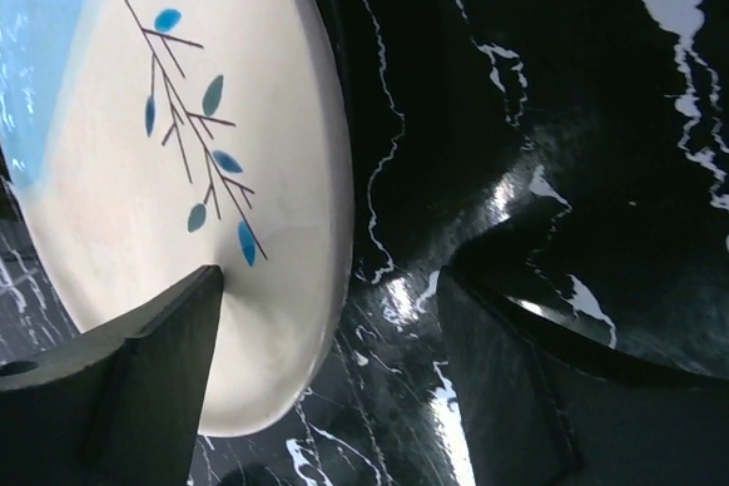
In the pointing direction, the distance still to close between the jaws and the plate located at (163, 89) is 46 millimeters.
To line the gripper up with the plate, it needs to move 51 millimeters left.
